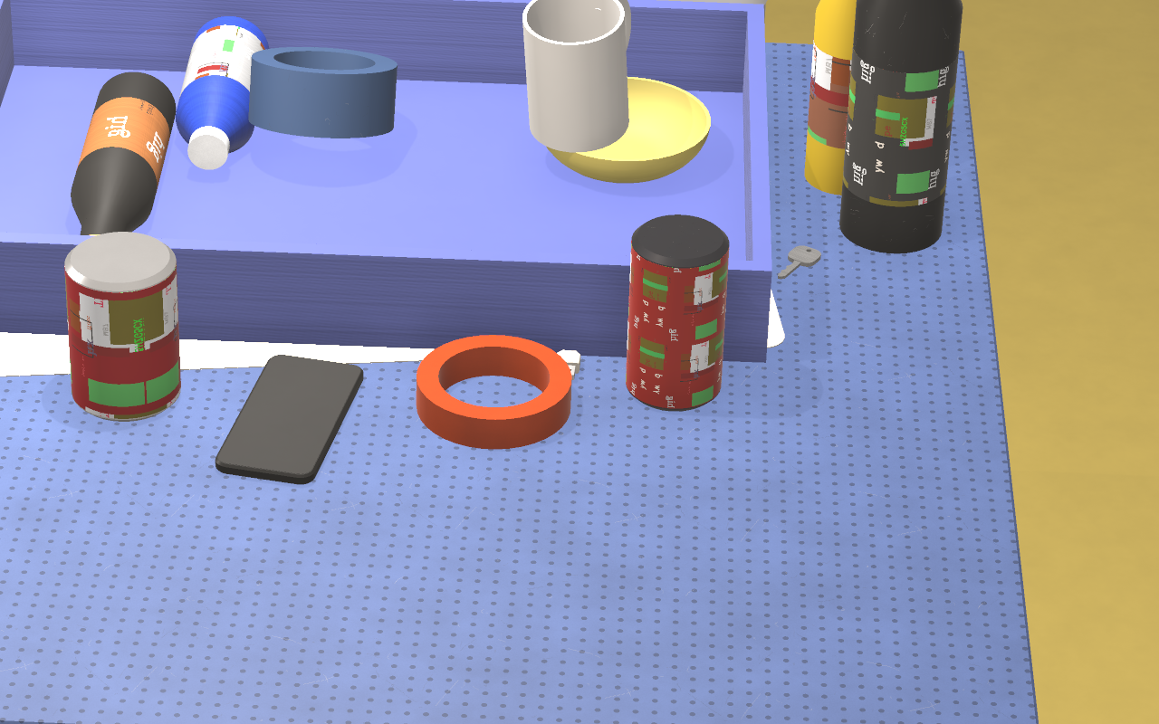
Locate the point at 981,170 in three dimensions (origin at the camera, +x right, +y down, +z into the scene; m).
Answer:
(0.510, -0.243, 4.645)

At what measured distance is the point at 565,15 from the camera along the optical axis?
272.7 centimetres

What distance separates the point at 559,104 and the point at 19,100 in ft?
1.460

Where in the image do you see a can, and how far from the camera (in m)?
(676, 312), 2.459 m

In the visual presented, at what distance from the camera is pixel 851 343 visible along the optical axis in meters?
2.586

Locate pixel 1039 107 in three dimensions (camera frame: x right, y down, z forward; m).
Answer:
(0.601, -0.333, 4.790)

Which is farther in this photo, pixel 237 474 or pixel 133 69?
pixel 133 69

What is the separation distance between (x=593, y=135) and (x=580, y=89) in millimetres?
44

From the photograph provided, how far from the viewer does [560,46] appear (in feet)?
8.729

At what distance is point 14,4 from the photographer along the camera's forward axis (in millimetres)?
2862

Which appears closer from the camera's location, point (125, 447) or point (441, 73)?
point (125, 447)

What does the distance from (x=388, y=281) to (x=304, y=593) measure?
0.298m

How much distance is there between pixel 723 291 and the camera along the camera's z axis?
247.4cm

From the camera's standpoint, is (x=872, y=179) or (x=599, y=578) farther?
(x=872, y=179)

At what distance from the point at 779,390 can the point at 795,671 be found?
31.7 cm

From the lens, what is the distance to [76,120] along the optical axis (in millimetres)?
2819

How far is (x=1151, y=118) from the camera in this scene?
4.773 m

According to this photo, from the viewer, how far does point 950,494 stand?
243.2cm
